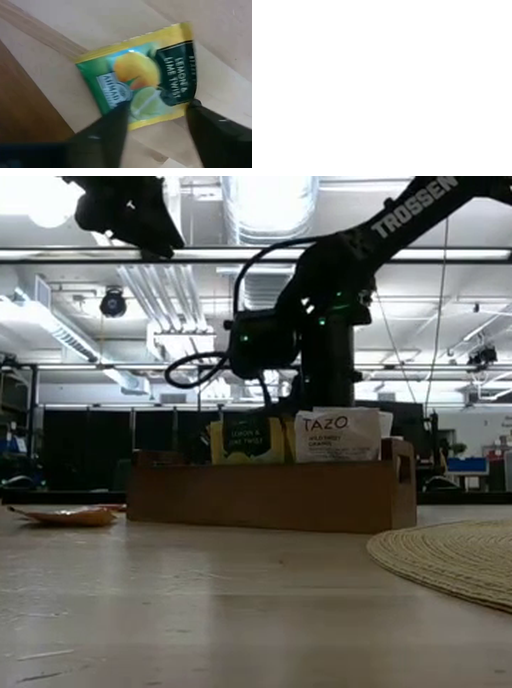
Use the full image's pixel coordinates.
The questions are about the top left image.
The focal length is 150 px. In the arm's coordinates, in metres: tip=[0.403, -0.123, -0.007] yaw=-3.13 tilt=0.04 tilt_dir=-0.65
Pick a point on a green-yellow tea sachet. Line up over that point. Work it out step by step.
Green-yellow tea sachet: pixel (142, 84)
Going straight down, the gripper lands at: (160, 108)
Offset right in the picture ≈ -0.012 m
Offset up in the picture ≈ 0.021 m
Picture right, in the arm's axes = (cos(yaw), sin(yaw)) = (cos(-3.13), sin(-3.13)) = (-1.000, -0.012)
Picture up, in the arm's axes = (-sin(yaw), cos(yaw)) = (0.012, -1.000)
Move = offset right · picture right + offset up · picture up = -0.012 · (-1.000, -0.012) + 0.021 · (0.012, -1.000) = (0.012, -0.021) m
Goal = tip + move = (0.403, -0.123) + (0.012, -0.021) = (0.415, -0.144) m
Length of the move = √(0.012² + (-0.021)²) = 0.024 m
Already lined up (within 0.02 m)? 0.024 ≥ 0.02, so no
